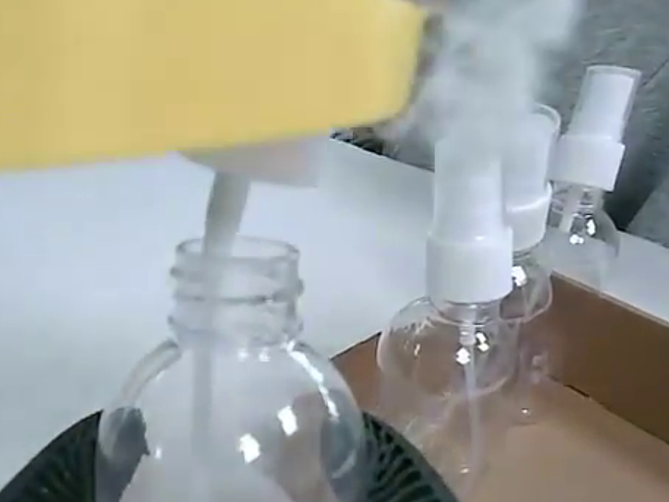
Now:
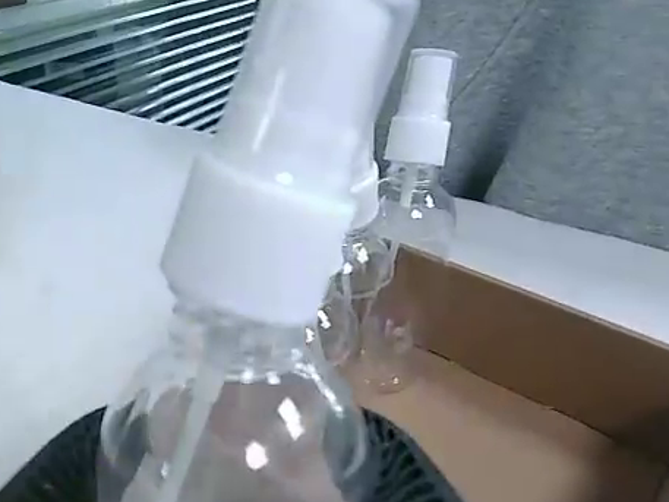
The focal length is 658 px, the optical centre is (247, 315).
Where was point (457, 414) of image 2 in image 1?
[592, 455]
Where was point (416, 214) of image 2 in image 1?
[575, 239]
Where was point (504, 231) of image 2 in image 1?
[649, 264]
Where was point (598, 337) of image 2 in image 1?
out of view
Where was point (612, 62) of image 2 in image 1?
out of view
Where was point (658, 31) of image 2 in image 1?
out of view
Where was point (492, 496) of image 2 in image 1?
out of view
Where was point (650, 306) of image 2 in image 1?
out of view
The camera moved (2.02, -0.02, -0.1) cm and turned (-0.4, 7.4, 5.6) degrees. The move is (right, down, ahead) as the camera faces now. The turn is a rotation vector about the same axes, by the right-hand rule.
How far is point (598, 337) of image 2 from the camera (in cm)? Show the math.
Match in image 1: out of view, so can't triangulate
Depth ~ 28.8 cm
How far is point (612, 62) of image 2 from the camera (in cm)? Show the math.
Match in image 1: out of view, so can't triangulate
Depth ~ 39.9 cm
